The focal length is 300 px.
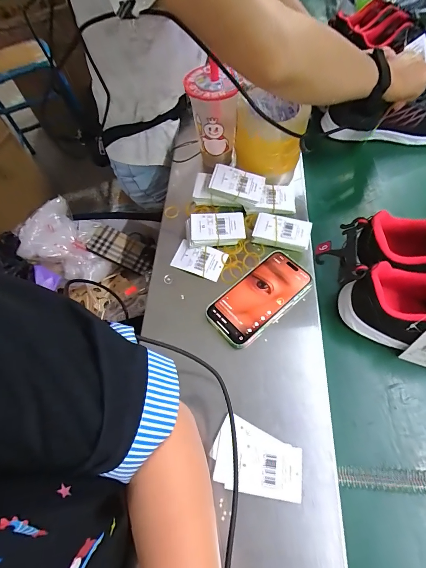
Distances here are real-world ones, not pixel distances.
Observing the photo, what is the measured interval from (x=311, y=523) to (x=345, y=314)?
0.240 m

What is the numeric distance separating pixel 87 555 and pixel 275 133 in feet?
1.595

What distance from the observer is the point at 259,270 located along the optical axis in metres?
0.427

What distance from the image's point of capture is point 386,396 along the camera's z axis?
1.216 ft

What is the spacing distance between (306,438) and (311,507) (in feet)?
0.205

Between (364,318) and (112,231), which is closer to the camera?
(364,318)

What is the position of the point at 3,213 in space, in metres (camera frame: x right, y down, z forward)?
(-0.922, -0.312, 1.309)

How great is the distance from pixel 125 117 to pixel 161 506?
0.634 m

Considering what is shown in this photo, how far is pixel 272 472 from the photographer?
1.031 feet

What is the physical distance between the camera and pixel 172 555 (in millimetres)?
207

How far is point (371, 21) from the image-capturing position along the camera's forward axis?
2.141 ft

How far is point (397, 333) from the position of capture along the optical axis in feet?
1.190

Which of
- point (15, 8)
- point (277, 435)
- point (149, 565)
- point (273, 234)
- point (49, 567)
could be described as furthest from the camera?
point (15, 8)

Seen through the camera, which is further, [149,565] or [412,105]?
[412,105]

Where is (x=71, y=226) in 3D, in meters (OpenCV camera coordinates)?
(-0.304, -0.124, 0.640)

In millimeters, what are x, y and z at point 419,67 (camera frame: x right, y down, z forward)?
(296, -310, 426)

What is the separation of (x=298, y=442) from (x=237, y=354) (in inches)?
4.76

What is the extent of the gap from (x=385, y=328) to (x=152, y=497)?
31.5 centimetres

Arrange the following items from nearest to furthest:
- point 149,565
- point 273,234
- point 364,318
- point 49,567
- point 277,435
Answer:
point 49,567 → point 149,565 → point 277,435 → point 364,318 → point 273,234

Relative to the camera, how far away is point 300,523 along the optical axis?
0.299 meters

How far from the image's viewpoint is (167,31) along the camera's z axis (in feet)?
1.396

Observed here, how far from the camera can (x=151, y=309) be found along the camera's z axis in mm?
426

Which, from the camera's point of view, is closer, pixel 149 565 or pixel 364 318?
pixel 149 565
